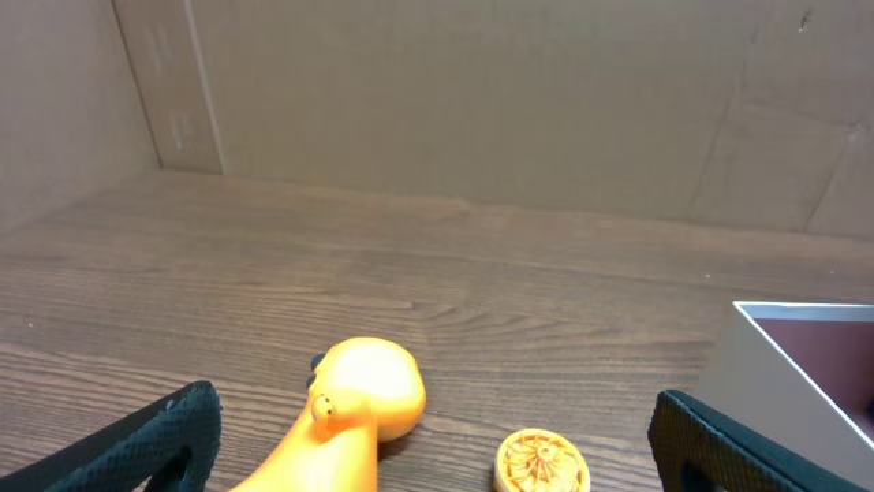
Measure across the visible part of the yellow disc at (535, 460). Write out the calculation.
True span ~ 4.9 cm
Edges: (496, 460), (583, 460)
Span in pixels = 583 - 496 = 87 px
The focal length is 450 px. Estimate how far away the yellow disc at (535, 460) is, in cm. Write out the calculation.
Depth = focal length * true span / span in pixels = 450 * 4.9 / 87 = 25.3 cm
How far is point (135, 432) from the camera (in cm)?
7.0
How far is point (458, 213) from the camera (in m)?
0.581
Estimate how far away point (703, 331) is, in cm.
38.9
